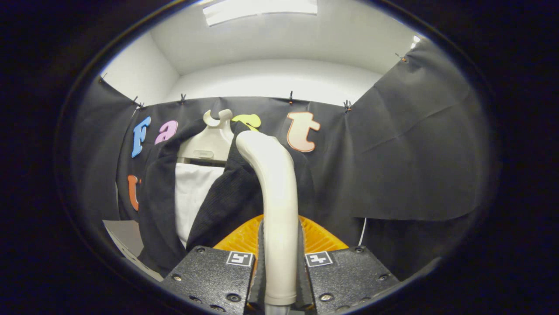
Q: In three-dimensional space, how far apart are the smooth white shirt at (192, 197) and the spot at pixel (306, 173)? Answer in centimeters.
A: 20.6 centimeters
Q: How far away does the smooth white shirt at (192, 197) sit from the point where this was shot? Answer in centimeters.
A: 19.8 centimeters
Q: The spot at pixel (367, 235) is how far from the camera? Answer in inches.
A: 21.3 inches
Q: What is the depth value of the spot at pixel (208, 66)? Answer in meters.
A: 1.118 meters
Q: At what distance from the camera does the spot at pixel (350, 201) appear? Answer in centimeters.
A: 64.1 centimeters
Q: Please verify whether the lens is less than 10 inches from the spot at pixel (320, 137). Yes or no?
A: No
